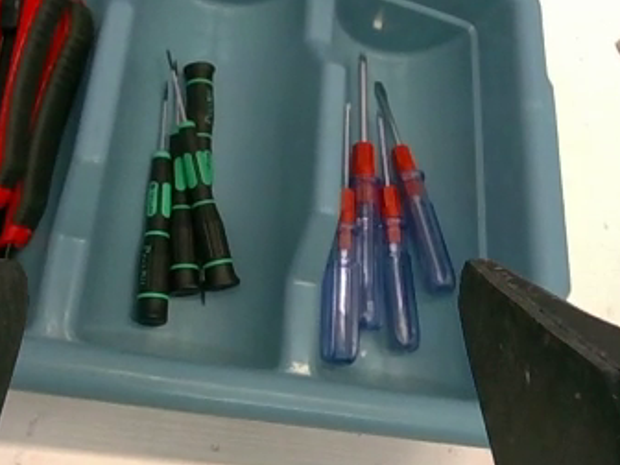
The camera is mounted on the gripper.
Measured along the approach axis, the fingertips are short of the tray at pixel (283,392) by 1.9 inches.
